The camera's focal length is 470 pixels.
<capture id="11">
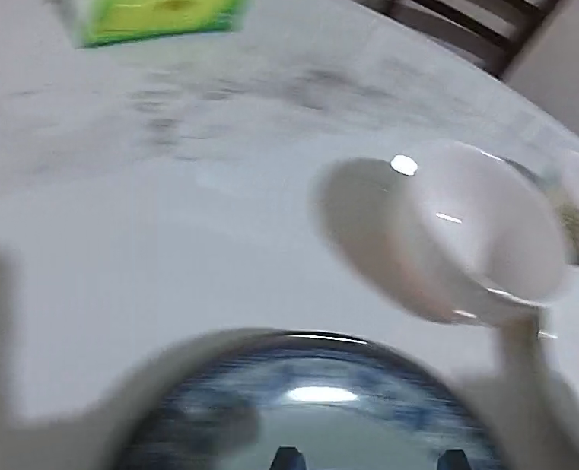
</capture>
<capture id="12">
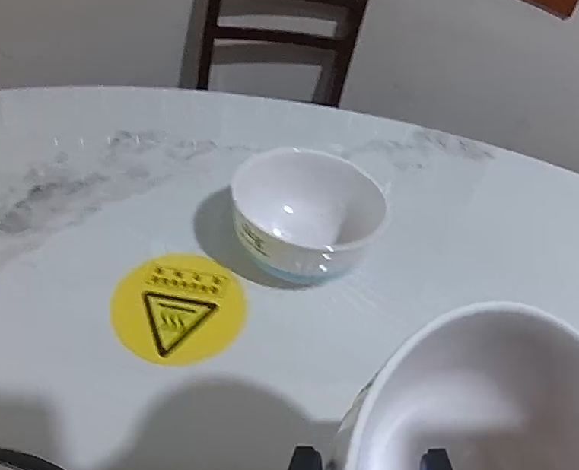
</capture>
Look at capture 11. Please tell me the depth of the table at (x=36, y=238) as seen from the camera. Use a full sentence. The distance from the camera to the table at (x=36, y=238) is 0.220 m.
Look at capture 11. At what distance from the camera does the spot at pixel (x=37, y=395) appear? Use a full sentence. In camera coordinates, the spot at pixel (x=37, y=395) has a depth of 0.175 m.
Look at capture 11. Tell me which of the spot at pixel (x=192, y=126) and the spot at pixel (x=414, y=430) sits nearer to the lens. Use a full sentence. Comparing the spot at pixel (x=192, y=126) with the spot at pixel (x=414, y=430), the nearer to the camera is the spot at pixel (x=414, y=430).
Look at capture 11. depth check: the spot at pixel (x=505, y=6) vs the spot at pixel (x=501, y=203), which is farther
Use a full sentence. Of the spot at pixel (x=505, y=6) and the spot at pixel (x=501, y=203), the one sitting further away is the spot at pixel (x=505, y=6).
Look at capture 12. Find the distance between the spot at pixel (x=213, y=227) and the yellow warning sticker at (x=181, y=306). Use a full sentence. The vector from the spot at pixel (x=213, y=227) to the yellow warning sticker at (x=181, y=306) has a length of 0.086 m.
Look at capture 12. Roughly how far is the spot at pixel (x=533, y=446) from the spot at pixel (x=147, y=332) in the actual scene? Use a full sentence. Going straight from the spot at pixel (x=533, y=446) to the spot at pixel (x=147, y=332) covers 0.252 m.
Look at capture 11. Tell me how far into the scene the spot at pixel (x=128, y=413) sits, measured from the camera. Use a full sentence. The distance from the camera to the spot at pixel (x=128, y=413) is 0.183 m.
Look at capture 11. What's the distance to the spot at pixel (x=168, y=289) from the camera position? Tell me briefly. The depth of the spot at pixel (x=168, y=289) is 0.226 m.
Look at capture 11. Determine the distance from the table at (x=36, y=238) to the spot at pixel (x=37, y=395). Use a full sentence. In the real scene, the table at (x=36, y=238) and the spot at pixel (x=37, y=395) are separated by 0.083 m, point to point.
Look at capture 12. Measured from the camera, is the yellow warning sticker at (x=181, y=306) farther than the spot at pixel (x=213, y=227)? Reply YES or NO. NO
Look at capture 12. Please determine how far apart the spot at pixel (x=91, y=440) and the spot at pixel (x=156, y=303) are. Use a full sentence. The 3D distance between the spot at pixel (x=91, y=440) and the spot at pixel (x=156, y=303) comes to 0.111 m.
